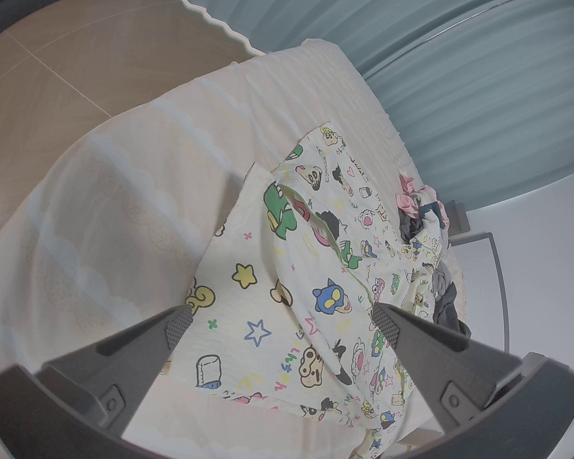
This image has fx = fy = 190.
Question: Estimate depth: the spot at [216, 80].
Answer: 19.9 cm

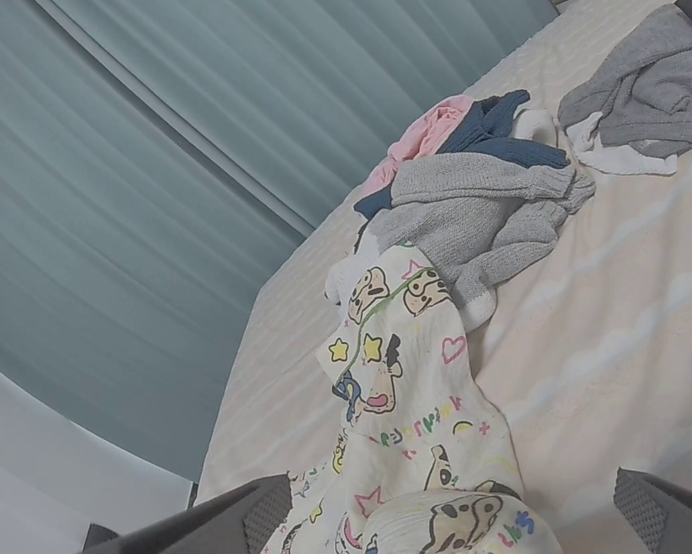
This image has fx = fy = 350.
Question: Estimate depth: the spot at [478, 436].
Answer: 19.0 cm

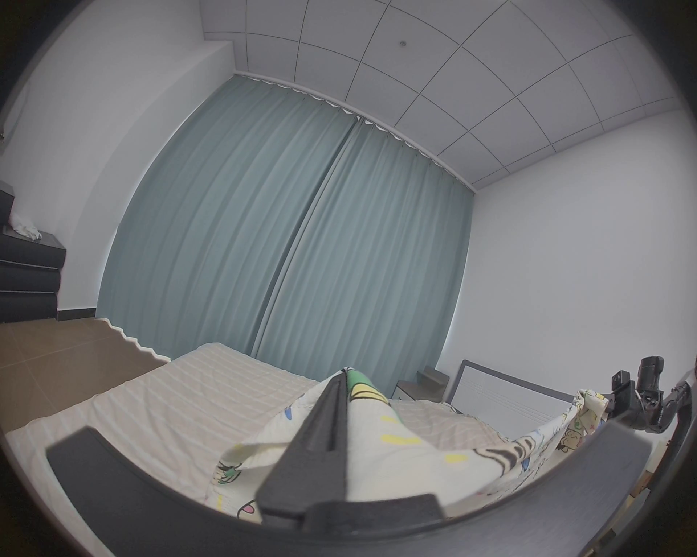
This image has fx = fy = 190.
Question: Estimate depth: the spot at [278, 347].
Answer: 133.2 cm

